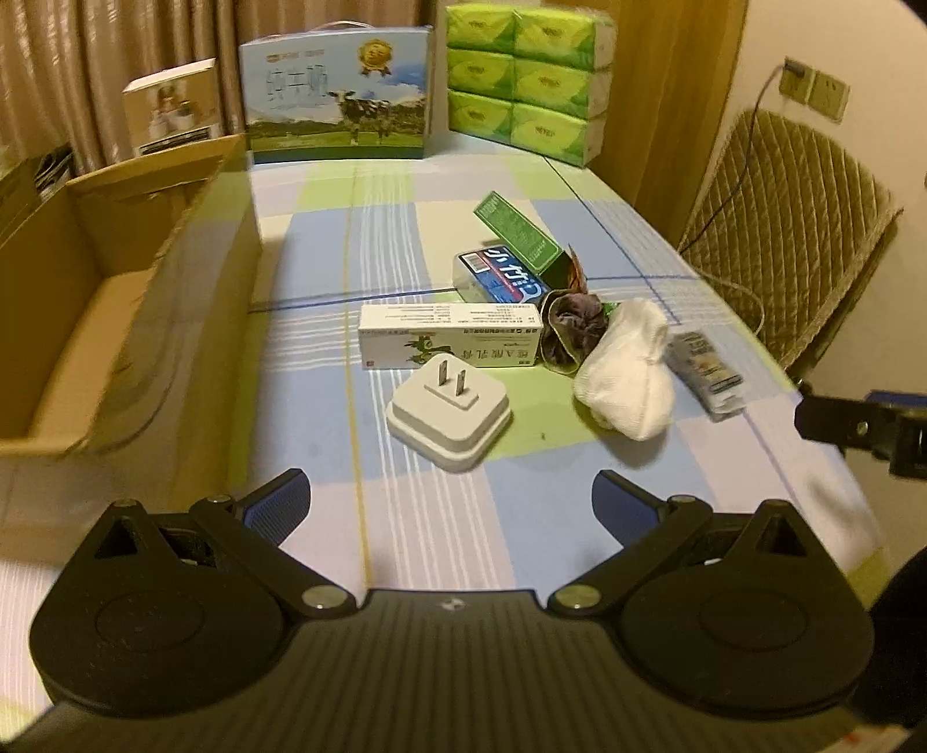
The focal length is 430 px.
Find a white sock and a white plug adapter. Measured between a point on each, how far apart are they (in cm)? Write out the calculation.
White sock: at (628, 373), depth ≈ 24.1 cm
White plug adapter: at (449, 410), depth ≈ 25.0 cm
Gap across the image ≈ 10.9 cm
Depth gap = 25.0 - 24.1 = 0.9 cm
Straight-line distance = sqrt(gap across the image^2 + depth gap^2) = sqrt(10.9^2 + 0.9^2) = 10.9 cm
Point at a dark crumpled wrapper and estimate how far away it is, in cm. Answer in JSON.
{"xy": [570, 329], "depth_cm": 29.2}
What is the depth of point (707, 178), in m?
0.840
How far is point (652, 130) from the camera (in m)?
0.752
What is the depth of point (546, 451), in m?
0.267
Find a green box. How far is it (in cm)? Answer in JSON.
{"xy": [519, 231], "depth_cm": 35.8}
